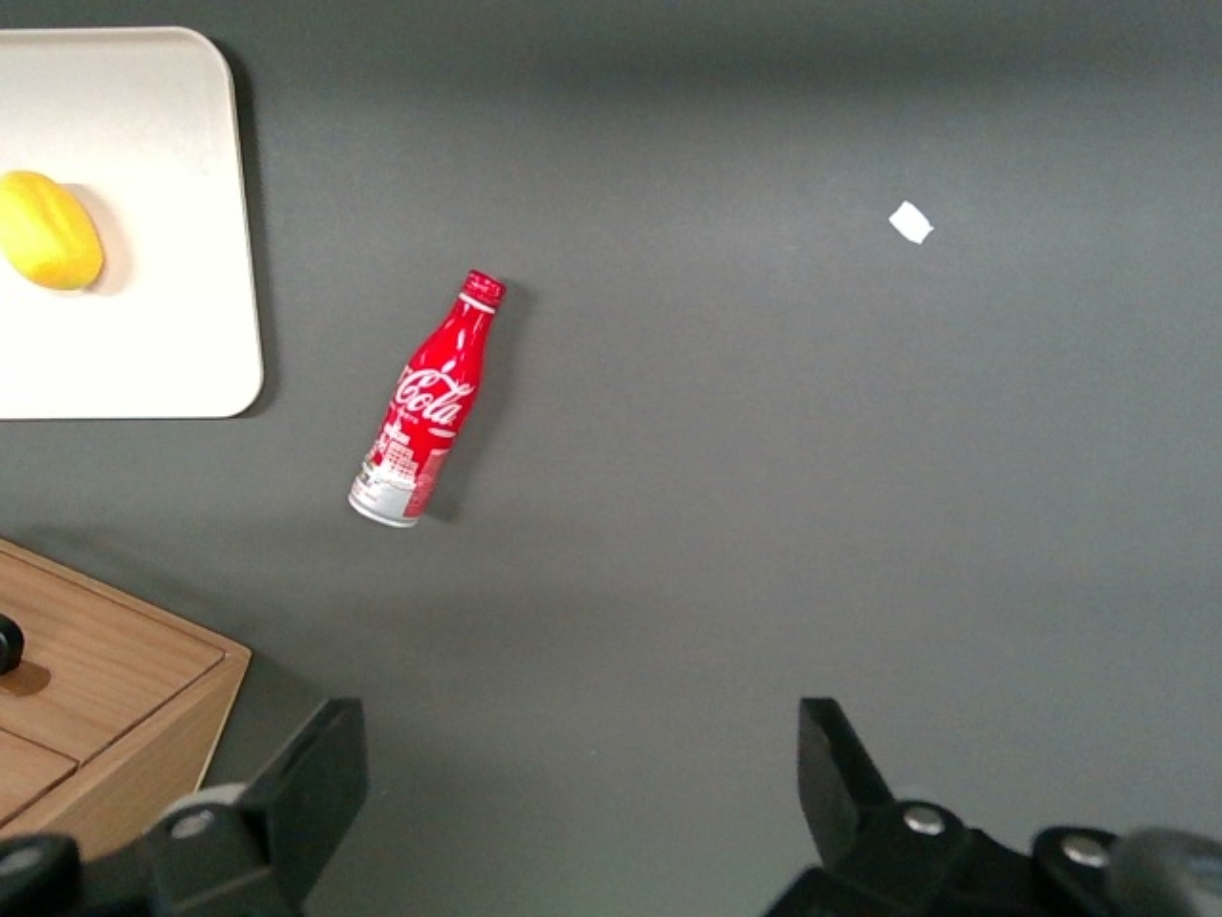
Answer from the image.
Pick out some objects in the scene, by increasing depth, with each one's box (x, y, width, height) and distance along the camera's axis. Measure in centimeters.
1. wooden drawer box: [0, 541, 250, 317]; 47.4 cm
2. yellow lemon: [0, 170, 103, 120]; 48.3 cm
3. red Coca-Cola bottle: [349, 271, 155, 256]; 49.9 cm
4. white tray: [0, 29, 263, 389]; 51.8 cm
5. small white paper piece: [890, 201, 44, 44]; 51.9 cm

